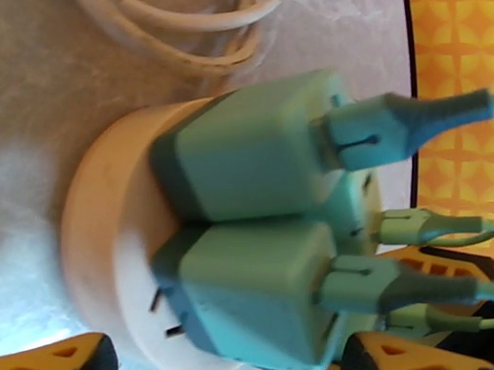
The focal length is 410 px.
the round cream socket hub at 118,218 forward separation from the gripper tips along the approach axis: 0.02m
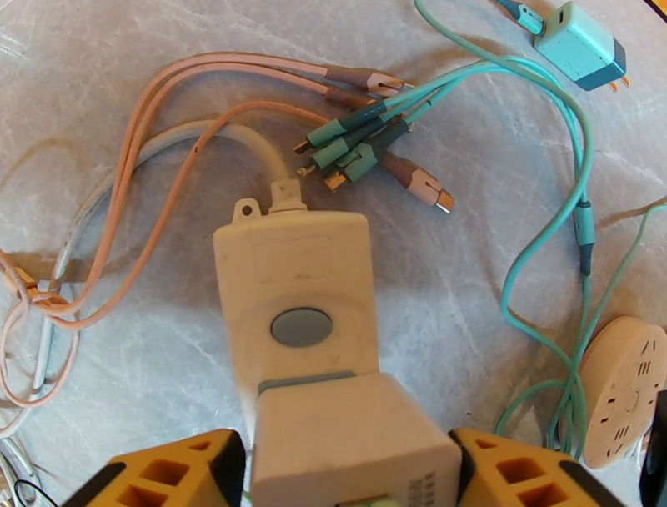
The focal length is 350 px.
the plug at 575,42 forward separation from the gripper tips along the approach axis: 0.09m
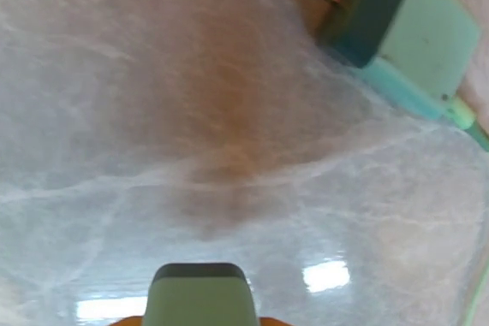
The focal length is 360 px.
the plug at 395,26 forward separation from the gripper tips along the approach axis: 0.03m
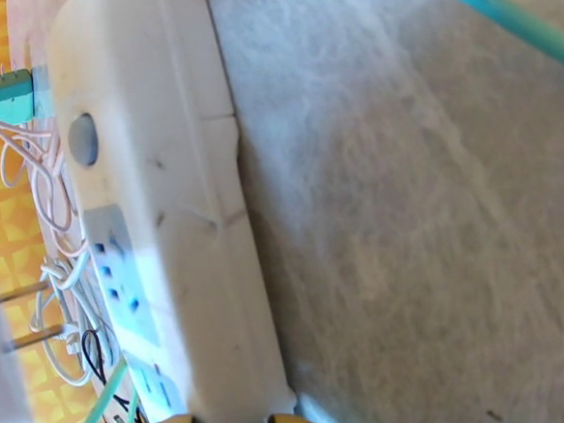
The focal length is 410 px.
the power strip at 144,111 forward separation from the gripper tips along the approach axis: 0.02m
